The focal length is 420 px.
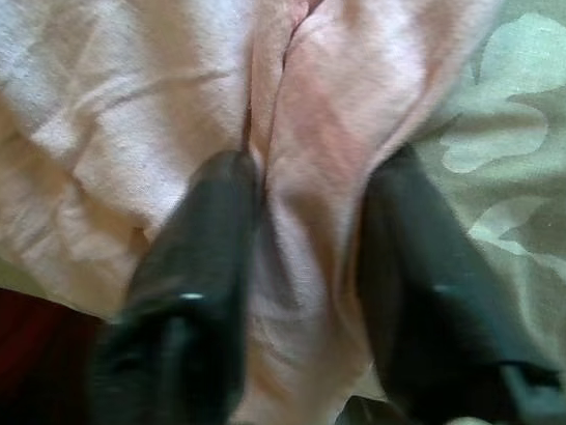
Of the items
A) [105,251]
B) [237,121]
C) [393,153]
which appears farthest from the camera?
[105,251]

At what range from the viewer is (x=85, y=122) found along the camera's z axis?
105 millimetres

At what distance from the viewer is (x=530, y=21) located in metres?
0.086

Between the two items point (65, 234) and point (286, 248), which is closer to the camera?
point (286, 248)

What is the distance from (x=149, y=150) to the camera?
0.100 meters

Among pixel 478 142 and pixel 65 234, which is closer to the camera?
pixel 478 142

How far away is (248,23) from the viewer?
8.9 cm

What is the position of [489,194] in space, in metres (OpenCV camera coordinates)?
(0.046, -0.004, 0.090)

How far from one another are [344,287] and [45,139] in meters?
0.089

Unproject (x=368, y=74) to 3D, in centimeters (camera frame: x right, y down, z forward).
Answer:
(1.6, -2.6, 7.5)

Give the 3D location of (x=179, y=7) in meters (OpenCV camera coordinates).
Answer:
(-0.023, -0.046, 0.091)

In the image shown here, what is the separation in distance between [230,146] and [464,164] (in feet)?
0.171

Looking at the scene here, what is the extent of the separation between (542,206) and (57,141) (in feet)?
0.396

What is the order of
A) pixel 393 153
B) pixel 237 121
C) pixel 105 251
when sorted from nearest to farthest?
pixel 393 153 < pixel 237 121 < pixel 105 251

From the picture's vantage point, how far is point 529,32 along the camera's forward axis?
3.41 inches

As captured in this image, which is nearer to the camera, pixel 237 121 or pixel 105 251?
pixel 237 121

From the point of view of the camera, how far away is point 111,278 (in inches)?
5.07

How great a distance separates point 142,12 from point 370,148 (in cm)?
6.4

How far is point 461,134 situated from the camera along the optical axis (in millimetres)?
86

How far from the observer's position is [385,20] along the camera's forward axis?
0.246 ft

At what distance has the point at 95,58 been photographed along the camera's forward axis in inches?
3.96

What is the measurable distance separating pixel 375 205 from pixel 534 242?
4.8 cm
